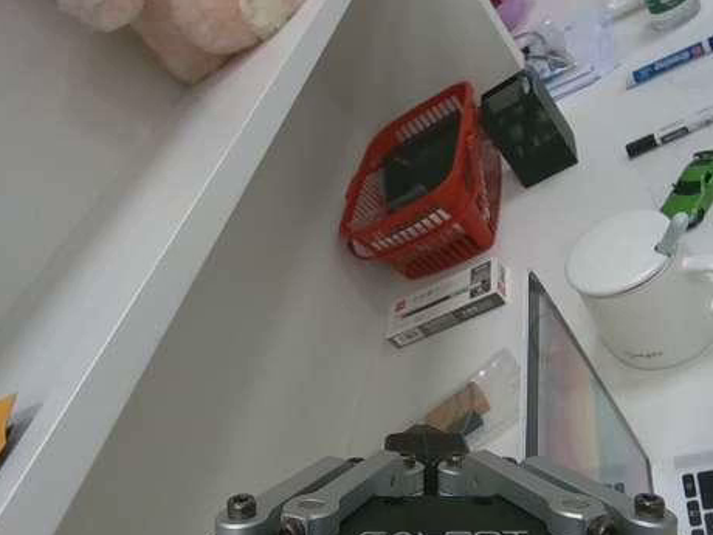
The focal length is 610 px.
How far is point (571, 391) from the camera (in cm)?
30.8
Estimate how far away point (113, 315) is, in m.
0.240
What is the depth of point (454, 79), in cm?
81.3
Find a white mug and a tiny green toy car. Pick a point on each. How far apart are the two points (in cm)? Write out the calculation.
White mug: at (657, 309), depth ≈ 43.6 cm
Tiny green toy car: at (706, 177), depth ≈ 55.1 cm
Gap across the image ≈ 15.2 cm
Depth gap = 55.1 - 43.6 = 11.5 cm
Distance = √(gap across the image² + depth gap²) = √(15.2² + 11.5²) = 19.1 cm
